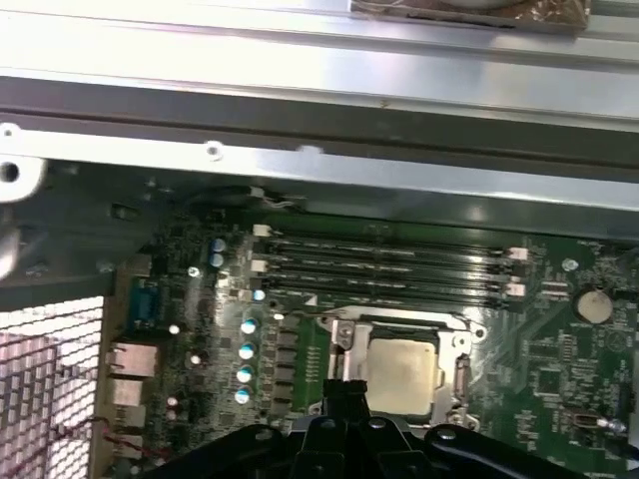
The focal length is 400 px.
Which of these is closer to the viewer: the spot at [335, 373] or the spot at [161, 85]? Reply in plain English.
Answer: The spot at [335, 373] and the spot at [161, 85] differ in depth, and the closer of them is the spot at [335, 373].
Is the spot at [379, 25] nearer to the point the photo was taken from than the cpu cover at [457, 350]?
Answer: no
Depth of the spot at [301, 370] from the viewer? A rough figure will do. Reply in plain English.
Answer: Along the camera's viewing axis, the spot at [301, 370] is 24 cm out.
